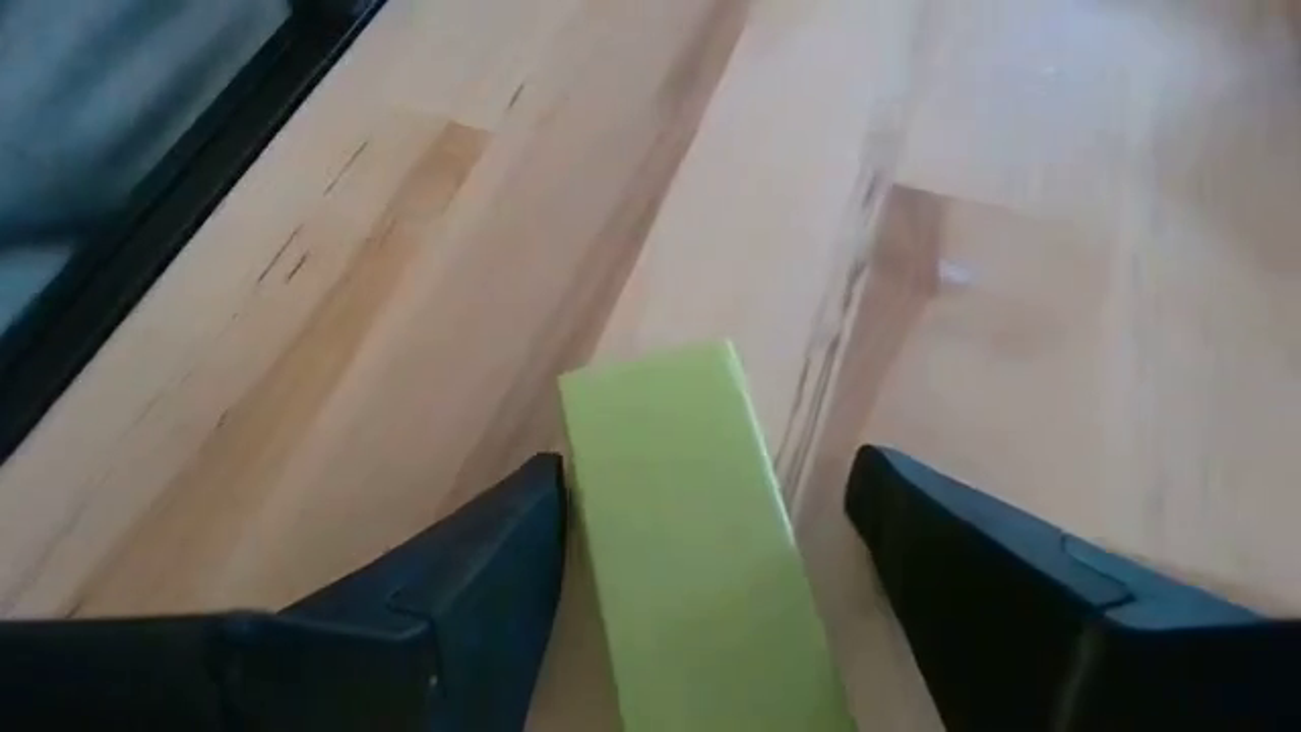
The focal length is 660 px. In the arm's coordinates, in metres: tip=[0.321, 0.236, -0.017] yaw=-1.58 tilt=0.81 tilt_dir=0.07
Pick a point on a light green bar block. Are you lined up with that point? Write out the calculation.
Light green bar block: pixel (692, 531)
Where the gripper would land if it went straight down: (726, 480)
Gap right in the image ~ -0.005 m
Gap up in the image ~ -0.012 m
Image right, in the arm's axes = (cos(yaw), sin(yaw)) = (cos(-1.58), sin(-1.58)) = (-0.009, -1.000)
Image up, in the arm's axes = (-sin(yaw), cos(yaw)) = (1.000, -0.009)
Move = gap right * image right + gap up * image up = -0.005 * (-0.009, -1.000) + (-0.012) * (1.000, -0.009) = (-0.012, 0.005) m
Target = tip + move = (0.321, 0.236) + (-0.012, 0.005) = (0.309, 0.241) m
Distance to move = sqrt((-0.012)**2 + 0.005**2) = 0.013 m
Lined up (within 0.02 m)? 0.013 < 0.02, so yes
